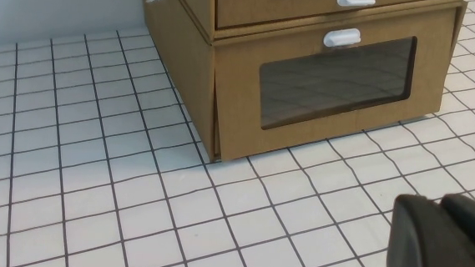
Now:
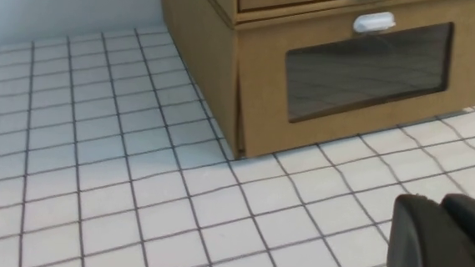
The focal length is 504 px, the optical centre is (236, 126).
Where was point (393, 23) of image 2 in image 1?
[359, 39]
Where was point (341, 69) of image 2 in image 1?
[310, 80]
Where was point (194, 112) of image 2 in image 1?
[173, 115]
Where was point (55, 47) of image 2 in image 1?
[38, 49]
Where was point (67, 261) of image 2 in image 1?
[52, 259]
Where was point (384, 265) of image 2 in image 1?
[341, 262]
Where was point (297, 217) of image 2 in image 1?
[266, 217]
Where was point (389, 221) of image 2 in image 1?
[348, 221]
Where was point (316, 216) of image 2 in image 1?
[283, 216]
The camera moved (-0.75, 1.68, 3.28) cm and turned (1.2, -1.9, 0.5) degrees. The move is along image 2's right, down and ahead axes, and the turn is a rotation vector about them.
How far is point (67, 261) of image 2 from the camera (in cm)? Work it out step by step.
Match in image 1: (52, 259)
Lens distortion: small
Without the rotation = (52, 259) rotated by (-1.2, 1.9, -0.5) degrees = (71, 270)
Disparity in y = 270 − 261 = 9 px, too small to triangulate
Depth ≈ 39.2 cm
